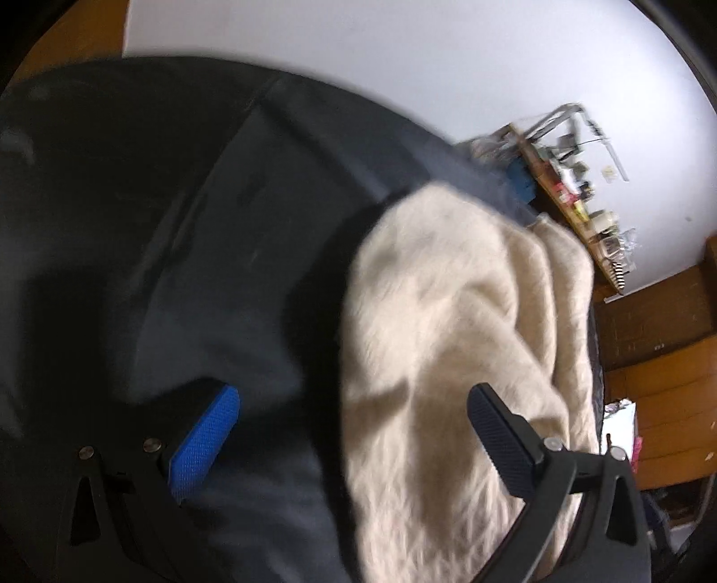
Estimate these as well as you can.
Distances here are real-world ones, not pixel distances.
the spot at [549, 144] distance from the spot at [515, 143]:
13.7 in
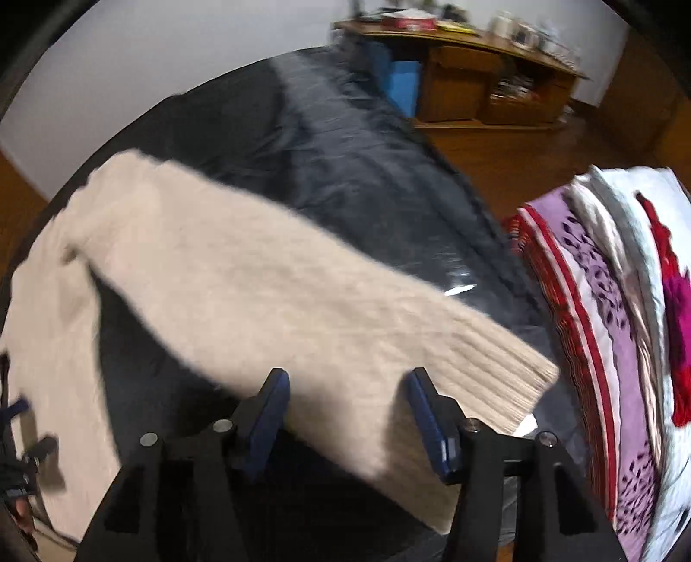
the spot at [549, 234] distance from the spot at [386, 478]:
22.8 in
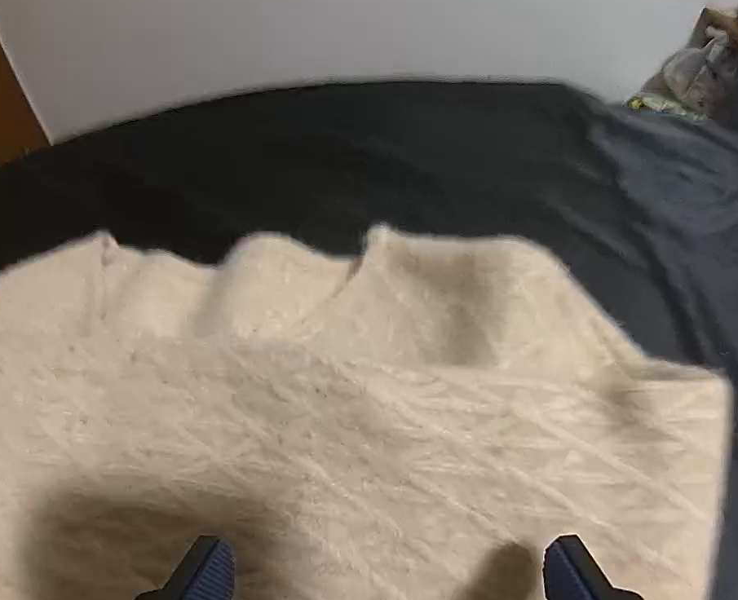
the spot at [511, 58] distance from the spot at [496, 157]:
50.3 in
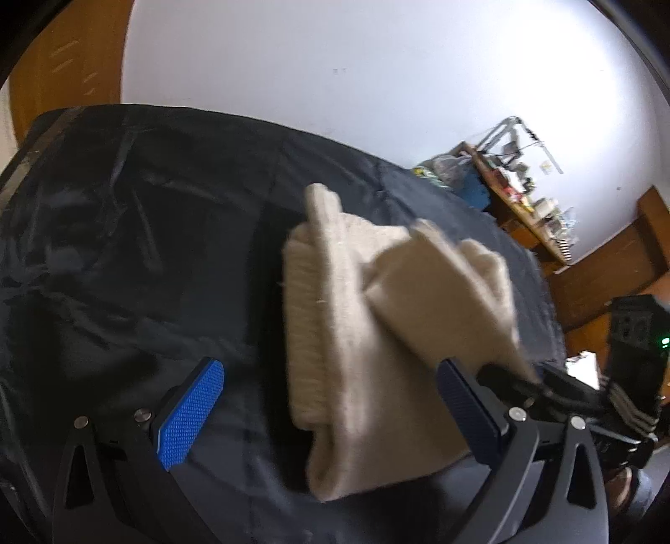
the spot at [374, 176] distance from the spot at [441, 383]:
10.7 in
